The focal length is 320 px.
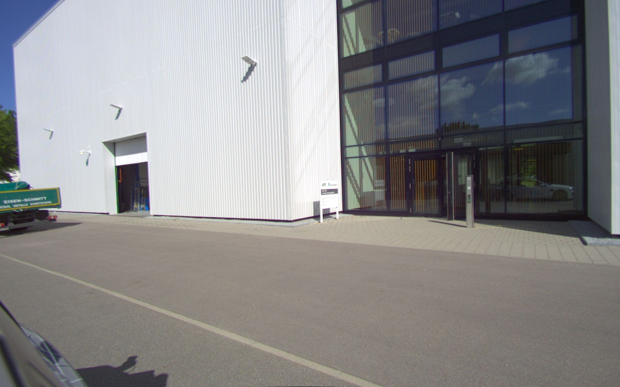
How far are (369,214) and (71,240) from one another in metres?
11.0

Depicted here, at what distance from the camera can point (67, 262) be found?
738 centimetres

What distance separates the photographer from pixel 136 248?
869 cm

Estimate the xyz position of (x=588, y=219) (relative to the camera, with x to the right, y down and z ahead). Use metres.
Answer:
(8.65, 0.81, 9.83)

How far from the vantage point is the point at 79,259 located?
761 cm

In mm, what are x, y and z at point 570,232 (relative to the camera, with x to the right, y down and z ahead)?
(6535, 967, 7937)

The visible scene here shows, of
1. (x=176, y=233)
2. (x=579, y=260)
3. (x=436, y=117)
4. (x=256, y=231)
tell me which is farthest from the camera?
(x=436, y=117)

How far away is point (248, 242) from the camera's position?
8.51m

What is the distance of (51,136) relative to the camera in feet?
79.9

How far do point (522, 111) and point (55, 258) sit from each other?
14203mm

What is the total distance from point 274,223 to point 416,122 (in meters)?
6.72

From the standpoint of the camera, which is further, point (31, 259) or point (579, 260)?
point (31, 259)

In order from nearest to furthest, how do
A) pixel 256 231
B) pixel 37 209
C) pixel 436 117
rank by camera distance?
pixel 256 231 < pixel 436 117 < pixel 37 209

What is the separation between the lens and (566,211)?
12.4 m

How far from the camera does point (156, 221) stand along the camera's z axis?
48.8 feet

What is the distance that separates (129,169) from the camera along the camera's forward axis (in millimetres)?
23724

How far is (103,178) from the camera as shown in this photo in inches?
775

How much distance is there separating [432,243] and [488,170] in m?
5.53

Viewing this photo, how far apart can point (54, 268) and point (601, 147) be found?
521 inches

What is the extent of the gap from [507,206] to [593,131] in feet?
10.3

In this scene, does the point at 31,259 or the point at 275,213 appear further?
the point at 275,213

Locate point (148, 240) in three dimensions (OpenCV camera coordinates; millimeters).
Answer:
(-4800, 1429, 9834)
